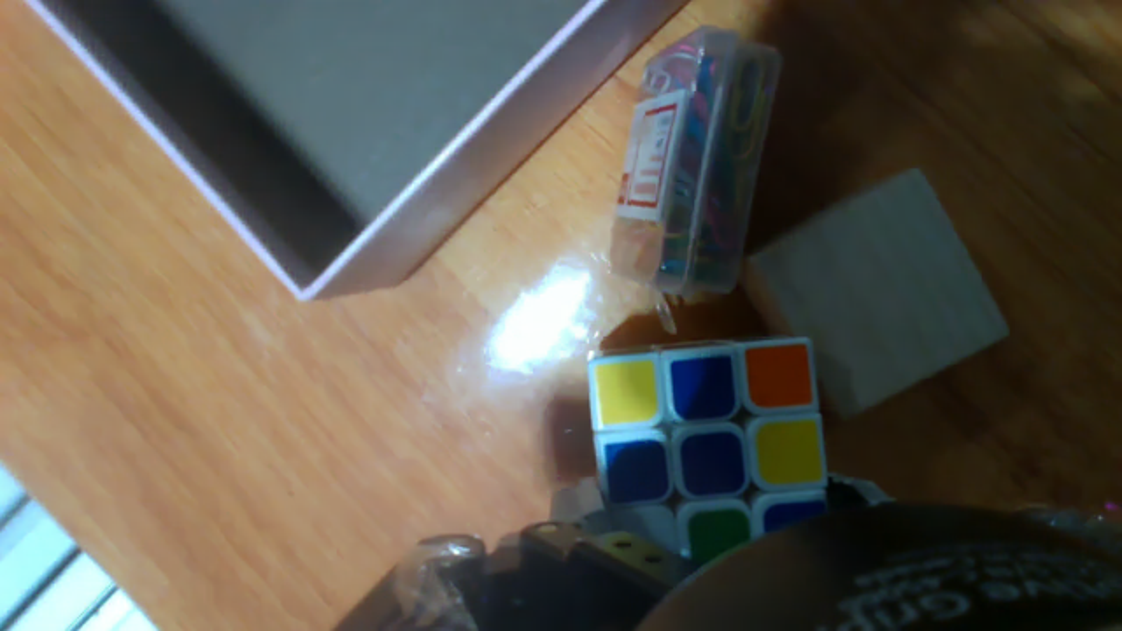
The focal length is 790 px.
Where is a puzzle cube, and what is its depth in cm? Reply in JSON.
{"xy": [707, 454], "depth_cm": 16.5}
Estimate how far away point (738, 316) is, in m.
0.260
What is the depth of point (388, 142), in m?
0.264
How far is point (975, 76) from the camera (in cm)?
24.9
